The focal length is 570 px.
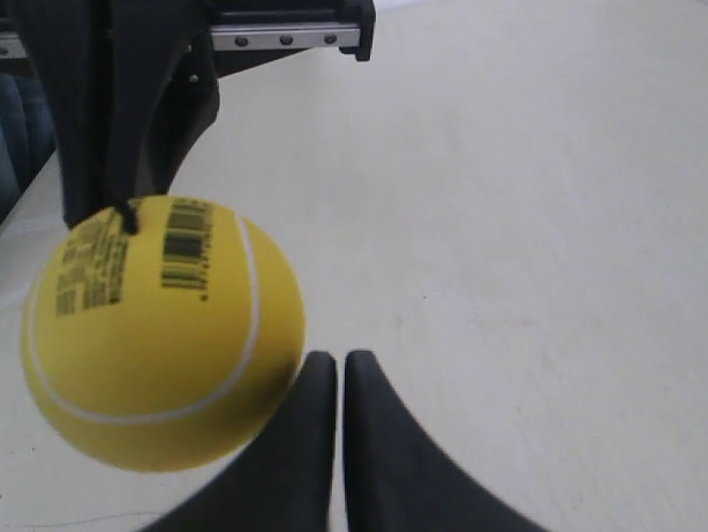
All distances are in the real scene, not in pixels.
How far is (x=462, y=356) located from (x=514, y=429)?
4.6 cm

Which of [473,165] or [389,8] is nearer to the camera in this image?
[473,165]

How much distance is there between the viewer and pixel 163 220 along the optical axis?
0.338 ft

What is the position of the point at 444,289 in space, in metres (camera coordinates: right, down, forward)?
(0.052, 0.013, 0.326)

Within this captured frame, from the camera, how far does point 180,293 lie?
96 millimetres

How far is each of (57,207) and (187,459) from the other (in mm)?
453

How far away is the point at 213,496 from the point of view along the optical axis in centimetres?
6.8

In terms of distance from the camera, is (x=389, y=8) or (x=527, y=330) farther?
(x=389, y=8)

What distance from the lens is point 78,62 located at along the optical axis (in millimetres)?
123

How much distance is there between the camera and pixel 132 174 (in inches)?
5.24

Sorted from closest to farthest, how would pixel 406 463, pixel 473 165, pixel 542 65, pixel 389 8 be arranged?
1. pixel 406 463
2. pixel 473 165
3. pixel 542 65
4. pixel 389 8

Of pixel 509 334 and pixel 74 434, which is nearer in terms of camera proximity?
pixel 74 434

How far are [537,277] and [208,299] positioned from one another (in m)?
0.257

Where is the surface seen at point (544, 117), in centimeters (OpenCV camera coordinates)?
(15.6, -12.2, 46.4)

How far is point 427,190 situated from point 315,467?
0.349 m

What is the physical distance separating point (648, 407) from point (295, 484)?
0.730 ft

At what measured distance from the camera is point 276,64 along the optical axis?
691mm

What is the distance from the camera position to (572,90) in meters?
0.492

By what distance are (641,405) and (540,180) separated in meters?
0.187

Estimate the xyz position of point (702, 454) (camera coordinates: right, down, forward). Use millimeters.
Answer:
(135, 73, 229)

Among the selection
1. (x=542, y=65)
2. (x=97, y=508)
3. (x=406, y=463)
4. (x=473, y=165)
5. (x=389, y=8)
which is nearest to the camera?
(x=406, y=463)

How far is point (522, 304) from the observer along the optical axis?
0.306 m

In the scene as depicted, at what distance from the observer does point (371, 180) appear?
435mm
